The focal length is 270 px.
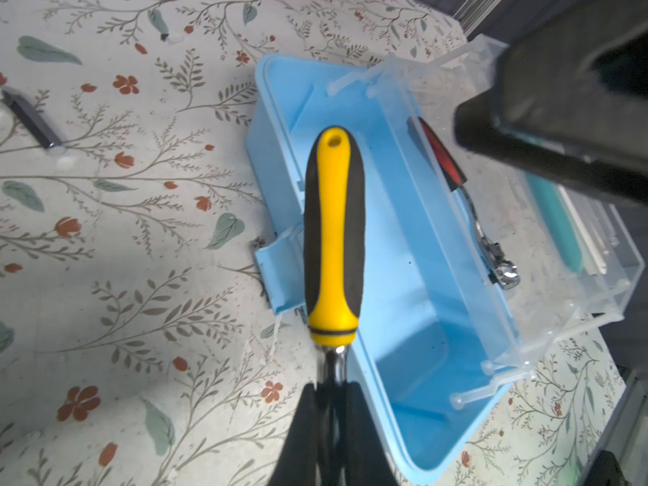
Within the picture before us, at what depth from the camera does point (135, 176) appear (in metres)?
0.192

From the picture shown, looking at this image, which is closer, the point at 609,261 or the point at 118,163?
the point at 118,163

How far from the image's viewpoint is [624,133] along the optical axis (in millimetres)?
52

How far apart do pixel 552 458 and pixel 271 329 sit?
0.360 meters

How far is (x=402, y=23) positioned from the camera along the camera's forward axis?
0.444m

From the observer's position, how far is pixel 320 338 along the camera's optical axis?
0.283 ft

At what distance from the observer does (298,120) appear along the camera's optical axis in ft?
0.810

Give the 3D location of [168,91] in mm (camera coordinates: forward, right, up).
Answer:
(222, -125, 114)

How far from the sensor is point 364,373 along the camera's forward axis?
151 millimetres

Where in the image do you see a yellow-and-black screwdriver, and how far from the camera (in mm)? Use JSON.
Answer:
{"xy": [334, 235], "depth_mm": 85}

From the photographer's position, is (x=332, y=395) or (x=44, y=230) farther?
(x=44, y=230)

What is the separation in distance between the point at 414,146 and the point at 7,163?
258mm

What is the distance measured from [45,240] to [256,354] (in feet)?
0.458

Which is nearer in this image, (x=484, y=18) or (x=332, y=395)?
(x=332, y=395)

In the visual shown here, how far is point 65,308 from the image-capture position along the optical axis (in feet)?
0.511

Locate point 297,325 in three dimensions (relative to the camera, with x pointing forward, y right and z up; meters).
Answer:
(0.214, -0.021, -0.060)

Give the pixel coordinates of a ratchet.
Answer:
[482, 240]

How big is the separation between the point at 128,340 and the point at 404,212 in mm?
255

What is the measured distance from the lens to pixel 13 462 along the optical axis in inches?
5.17
